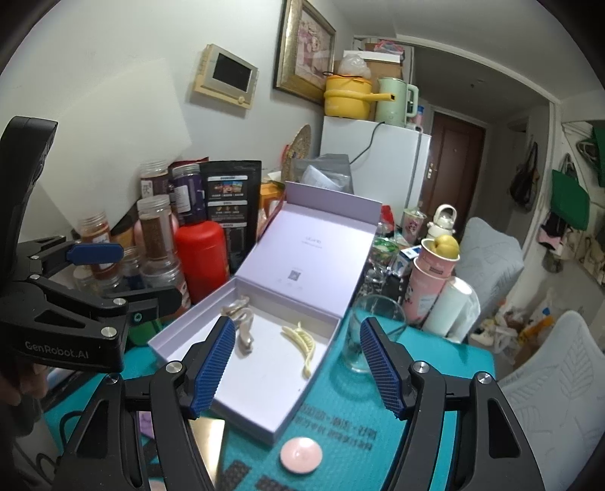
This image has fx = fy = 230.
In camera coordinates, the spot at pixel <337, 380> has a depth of 12.9 inches.
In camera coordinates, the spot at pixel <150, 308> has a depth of 4.0 inches.
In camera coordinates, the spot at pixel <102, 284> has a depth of 12.0 inches.
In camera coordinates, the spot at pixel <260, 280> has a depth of 17.1 inches.
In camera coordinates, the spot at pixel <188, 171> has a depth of 15.7 inches.
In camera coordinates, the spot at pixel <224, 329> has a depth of 4.2 inches.
